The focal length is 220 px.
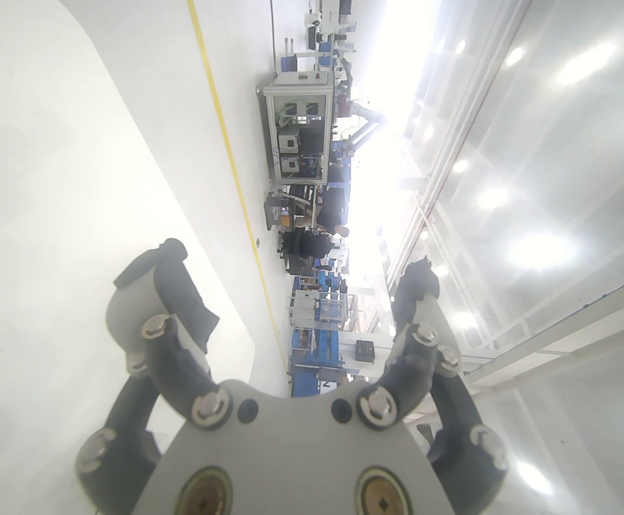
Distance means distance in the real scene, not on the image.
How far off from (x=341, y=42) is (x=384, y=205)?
13.532ft

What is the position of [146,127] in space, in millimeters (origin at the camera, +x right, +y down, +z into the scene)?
(-778, -655, 1106)

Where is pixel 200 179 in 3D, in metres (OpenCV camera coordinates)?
(-0.716, -0.545, 1.556)

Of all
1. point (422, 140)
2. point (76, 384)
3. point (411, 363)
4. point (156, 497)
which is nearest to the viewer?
point (156, 497)

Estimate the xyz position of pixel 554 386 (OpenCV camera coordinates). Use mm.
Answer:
(3982, 2037, 3410)

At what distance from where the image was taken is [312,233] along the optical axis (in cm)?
399.9

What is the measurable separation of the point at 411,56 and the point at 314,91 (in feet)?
16.90

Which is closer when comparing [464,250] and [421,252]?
[464,250]

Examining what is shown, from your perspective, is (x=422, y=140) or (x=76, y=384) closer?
(x=76, y=384)

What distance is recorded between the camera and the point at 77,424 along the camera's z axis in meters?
0.26

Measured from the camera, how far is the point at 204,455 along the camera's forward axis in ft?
0.19

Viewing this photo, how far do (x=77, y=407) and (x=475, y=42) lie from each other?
24.378 ft

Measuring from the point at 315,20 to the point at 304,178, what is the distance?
15.270 ft

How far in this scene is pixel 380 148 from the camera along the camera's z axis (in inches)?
232.71

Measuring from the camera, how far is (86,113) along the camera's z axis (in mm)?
271

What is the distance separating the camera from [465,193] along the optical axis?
4.86 metres

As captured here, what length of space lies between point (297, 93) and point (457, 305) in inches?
206.84

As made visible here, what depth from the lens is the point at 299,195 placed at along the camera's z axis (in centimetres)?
350.0

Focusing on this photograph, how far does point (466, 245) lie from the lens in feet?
15.71

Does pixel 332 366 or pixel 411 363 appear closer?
pixel 411 363

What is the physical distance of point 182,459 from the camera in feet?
0.19

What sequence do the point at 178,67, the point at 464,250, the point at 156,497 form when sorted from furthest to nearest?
the point at 464,250 → the point at 178,67 → the point at 156,497

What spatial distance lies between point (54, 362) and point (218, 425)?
12.17 inches
